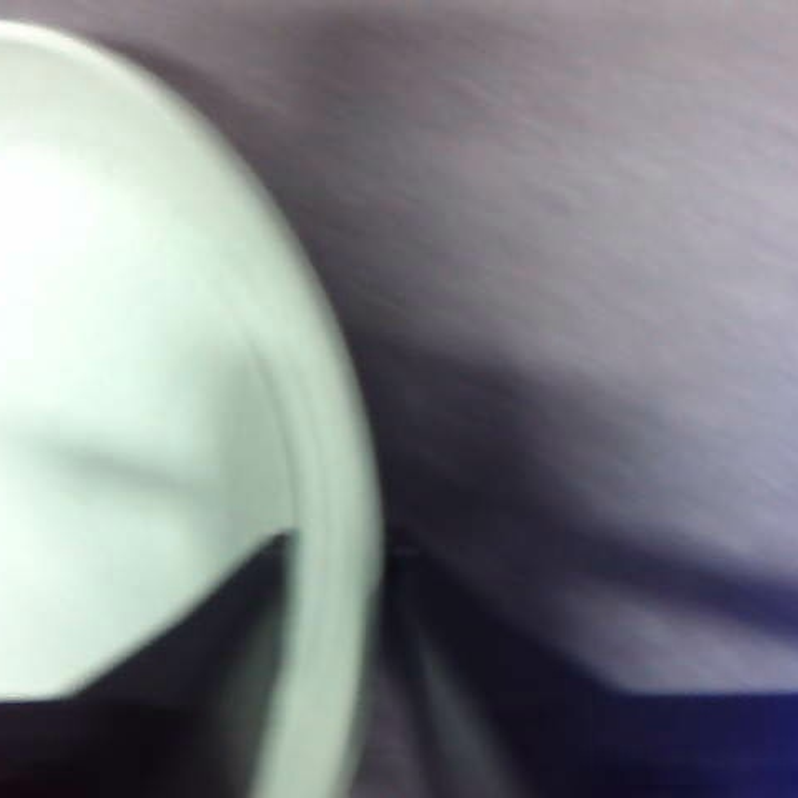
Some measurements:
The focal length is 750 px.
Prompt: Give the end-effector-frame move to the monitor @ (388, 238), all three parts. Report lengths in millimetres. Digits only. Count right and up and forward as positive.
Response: Not in view.

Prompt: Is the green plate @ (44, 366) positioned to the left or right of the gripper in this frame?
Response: left

